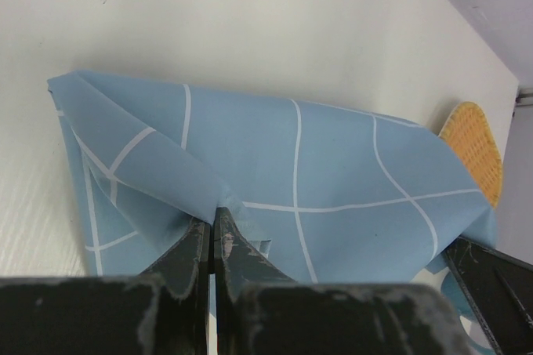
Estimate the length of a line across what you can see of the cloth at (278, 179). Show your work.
Actual size ≈ 28.1 cm
Opposite edges: (71, 172), (476, 186)
Size in the image = √((476 - 71)² + (186 - 172)²) = 405 px
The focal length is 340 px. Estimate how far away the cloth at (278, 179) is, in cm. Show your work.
Depth = focal length × actual size / size in the image = 340 × 28.1 / 405 = 23.6 cm
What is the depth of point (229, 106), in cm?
21.0
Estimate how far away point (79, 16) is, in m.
0.21
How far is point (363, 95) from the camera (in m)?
0.37
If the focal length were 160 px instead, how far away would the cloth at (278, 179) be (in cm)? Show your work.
Depth = focal length × actual size / size in the image = 160 × 28.1 / 405 = 11.1 cm
